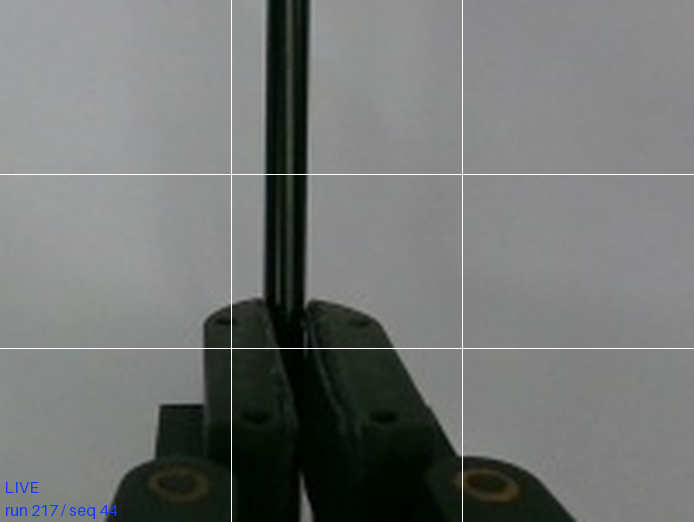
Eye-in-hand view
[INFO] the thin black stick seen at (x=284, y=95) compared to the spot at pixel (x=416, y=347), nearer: the thin black stick seen at (x=284, y=95)
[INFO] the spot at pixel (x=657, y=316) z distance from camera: 146 millimeters
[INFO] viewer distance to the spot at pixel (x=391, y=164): 145 millimeters
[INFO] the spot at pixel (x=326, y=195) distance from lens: 143 millimeters
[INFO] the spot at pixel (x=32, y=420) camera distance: 131 millimeters
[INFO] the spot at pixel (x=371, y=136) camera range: 146 millimeters
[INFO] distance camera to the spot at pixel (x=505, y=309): 143 millimeters
